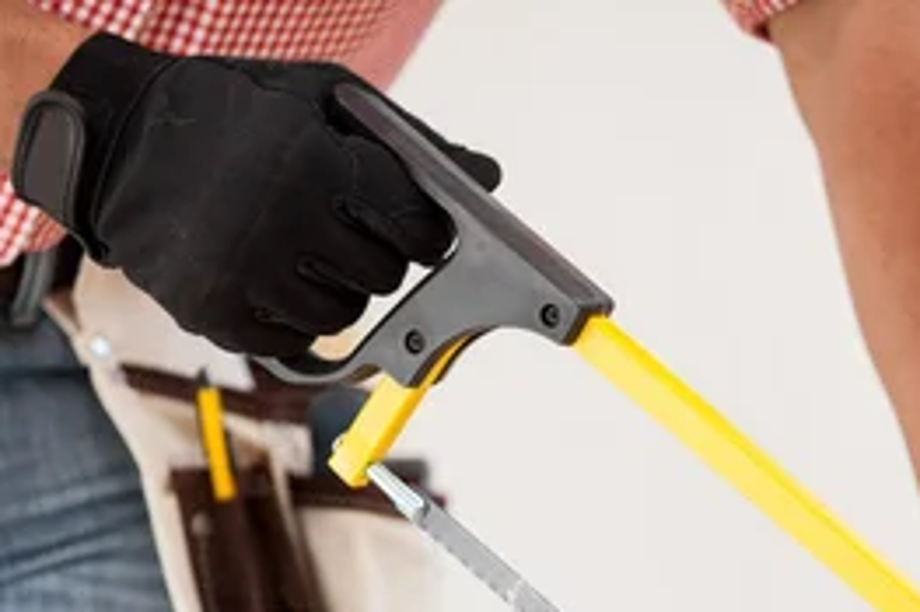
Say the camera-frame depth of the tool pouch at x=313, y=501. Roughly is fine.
162 cm
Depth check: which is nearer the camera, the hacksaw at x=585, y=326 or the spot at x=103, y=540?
the hacksaw at x=585, y=326
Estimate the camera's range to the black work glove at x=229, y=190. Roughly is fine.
121 cm
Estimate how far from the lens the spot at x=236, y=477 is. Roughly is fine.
155 cm
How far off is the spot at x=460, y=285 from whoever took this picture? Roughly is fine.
123 cm
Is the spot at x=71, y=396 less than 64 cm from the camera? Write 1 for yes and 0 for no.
0
